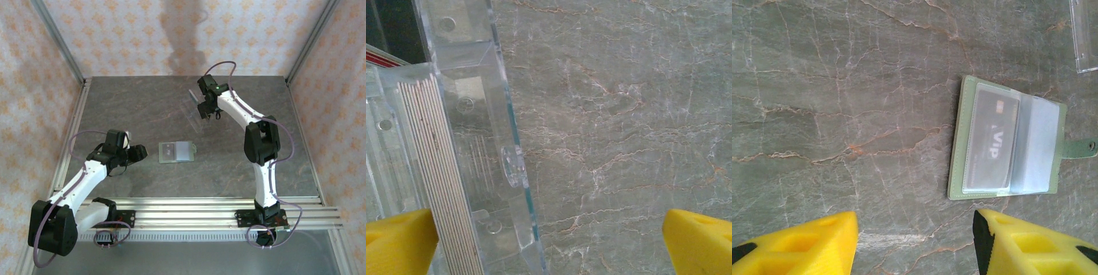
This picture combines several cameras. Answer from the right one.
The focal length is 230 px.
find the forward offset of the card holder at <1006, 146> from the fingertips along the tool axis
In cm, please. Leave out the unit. 11.8
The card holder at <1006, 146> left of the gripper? no
